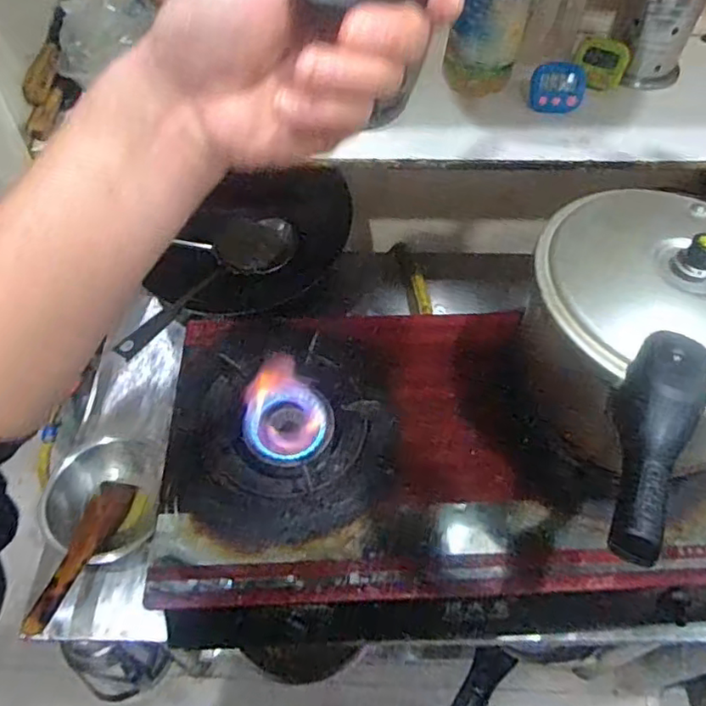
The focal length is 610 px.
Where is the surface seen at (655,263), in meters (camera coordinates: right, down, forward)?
(0.306, -0.094, 0.611)

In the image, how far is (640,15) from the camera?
74.5 centimetres

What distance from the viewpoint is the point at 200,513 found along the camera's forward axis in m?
0.728

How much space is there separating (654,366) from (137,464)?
62.8 cm

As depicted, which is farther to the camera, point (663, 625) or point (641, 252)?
point (663, 625)

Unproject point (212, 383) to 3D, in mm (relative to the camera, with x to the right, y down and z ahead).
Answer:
(-183, 33, 797)

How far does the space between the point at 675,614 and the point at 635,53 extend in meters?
0.697

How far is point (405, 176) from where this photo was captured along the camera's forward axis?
3.801ft

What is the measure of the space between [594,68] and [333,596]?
743 millimetres

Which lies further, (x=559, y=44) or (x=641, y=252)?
(x=559, y=44)

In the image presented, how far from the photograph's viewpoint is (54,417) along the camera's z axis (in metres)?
1.067

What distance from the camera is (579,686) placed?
4.643 feet

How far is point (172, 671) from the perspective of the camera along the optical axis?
138.5 centimetres

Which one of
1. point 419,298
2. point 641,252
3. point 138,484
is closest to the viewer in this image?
point 641,252

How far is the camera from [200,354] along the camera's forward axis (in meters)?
0.818

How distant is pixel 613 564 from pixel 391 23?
65.2 cm

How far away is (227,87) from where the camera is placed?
8.77 inches

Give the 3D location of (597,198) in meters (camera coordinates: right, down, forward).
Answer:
(0.282, -0.182, 0.684)

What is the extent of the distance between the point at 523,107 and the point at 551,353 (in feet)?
1.097

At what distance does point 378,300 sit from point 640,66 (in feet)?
1.729

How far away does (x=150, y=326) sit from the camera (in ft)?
2.732

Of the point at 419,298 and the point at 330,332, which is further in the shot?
the point at 419,298

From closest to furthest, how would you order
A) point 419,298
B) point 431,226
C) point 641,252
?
point 641,252
point 419,298
point 431,226
